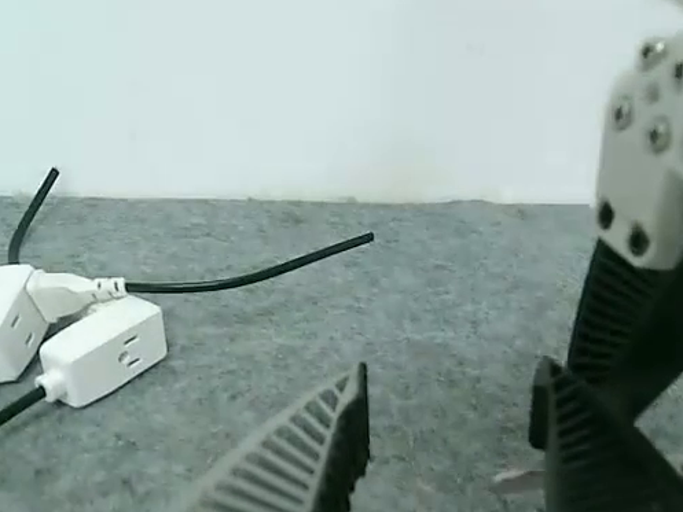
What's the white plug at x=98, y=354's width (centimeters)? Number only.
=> 3.4
